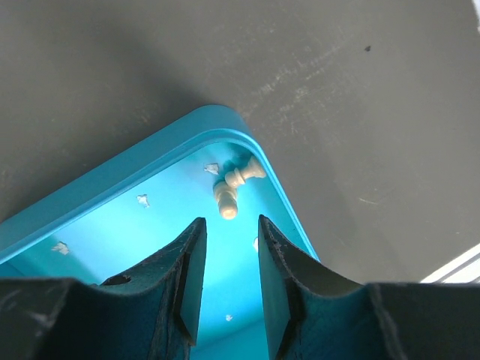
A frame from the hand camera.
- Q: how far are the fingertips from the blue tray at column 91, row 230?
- 10.8 cm
